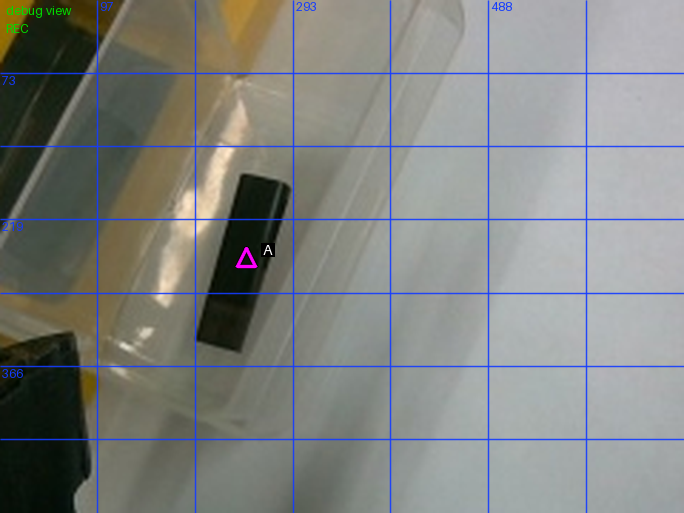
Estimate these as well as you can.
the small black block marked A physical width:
0.017 metres.
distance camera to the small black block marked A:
0.212 metres.
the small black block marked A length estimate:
0.060 metres.
